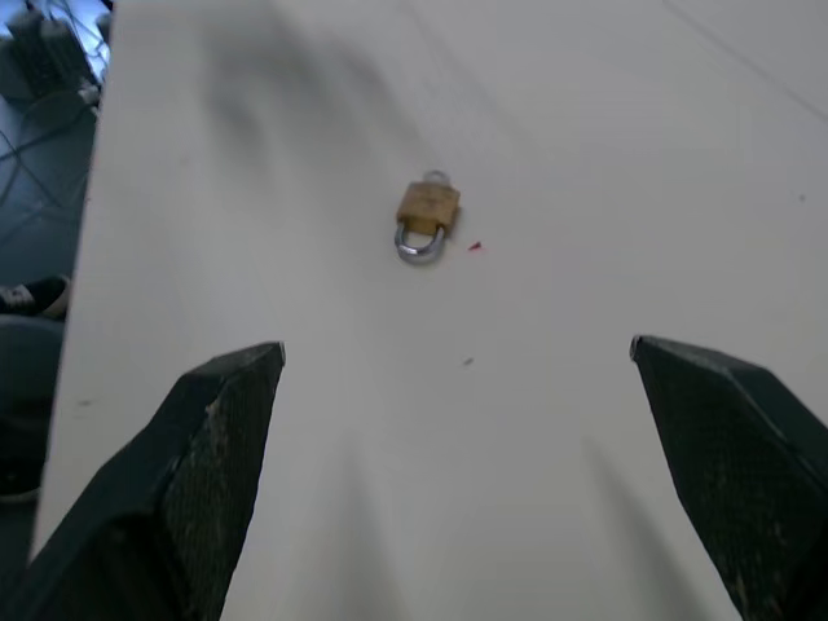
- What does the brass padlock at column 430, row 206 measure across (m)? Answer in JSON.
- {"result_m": 0.023}
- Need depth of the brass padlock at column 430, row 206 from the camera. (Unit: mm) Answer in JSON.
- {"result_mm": 215}
